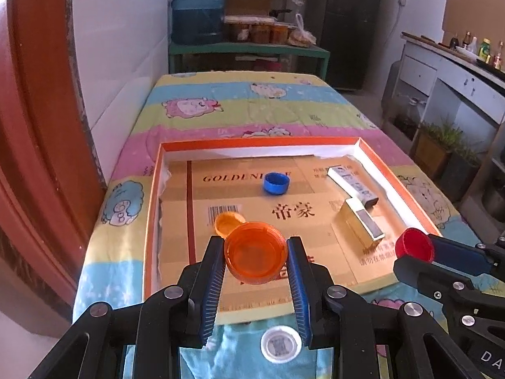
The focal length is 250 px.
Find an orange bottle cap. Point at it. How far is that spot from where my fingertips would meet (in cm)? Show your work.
Where the fingertips would meet: pixel (257, 243), depth ~ 13.1 cm
Orange bottle cap: pixel (255, 251), depth ~ 12.1 cm
Ahead = object depth - fingertip depth = 12.1 - 13.1 = -1.0 cm
Right of the fingertips ~ -0.1 cm
Down from the fingertips ~ 0.2 cm
Straight-line distance = sqrt(ahead**2 + right**2 + down**2) = sqrt((-1.0)**2 + (-0.1)**2 + 0.2**2) = 1.0 cm
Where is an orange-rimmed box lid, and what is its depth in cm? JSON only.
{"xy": [257, 143], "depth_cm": 34.7}
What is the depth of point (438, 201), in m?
0.32
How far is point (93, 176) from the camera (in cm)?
26.0
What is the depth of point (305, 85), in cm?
67.8
